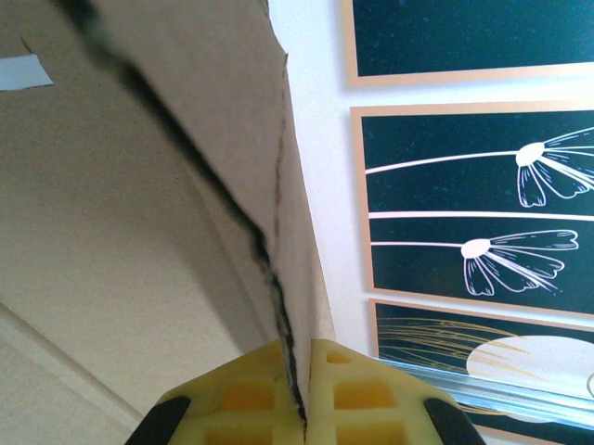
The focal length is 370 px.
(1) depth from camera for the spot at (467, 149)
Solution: Approximately 0.378 m.
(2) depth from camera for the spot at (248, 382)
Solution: Approximately 0.071 m.
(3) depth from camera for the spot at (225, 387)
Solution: Approximately 0.070 m.
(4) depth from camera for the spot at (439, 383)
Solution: Approximately 0.724 m.
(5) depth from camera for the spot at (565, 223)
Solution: Approximately 0.408 m.
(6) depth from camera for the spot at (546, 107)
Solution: Approximately 0.327 m.
